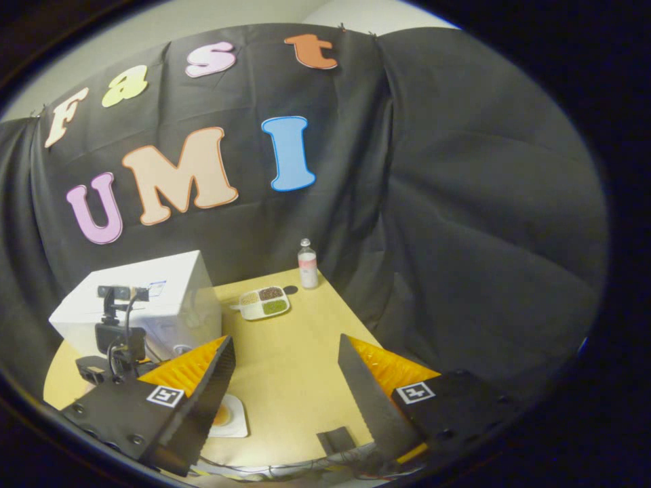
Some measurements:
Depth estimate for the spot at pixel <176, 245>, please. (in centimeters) It's 62.6 centimeters away.
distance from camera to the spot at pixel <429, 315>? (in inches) The camera is 30.6 inches from the spot at pixel <429, 315>.
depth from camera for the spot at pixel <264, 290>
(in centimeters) The spot at pixel <264, 290> sits about 71.1 centimeters away.
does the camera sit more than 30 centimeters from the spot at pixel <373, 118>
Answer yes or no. yes
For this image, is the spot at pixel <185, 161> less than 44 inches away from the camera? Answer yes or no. yes
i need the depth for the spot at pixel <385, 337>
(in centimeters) I'd estimate 105.3 centimeters.
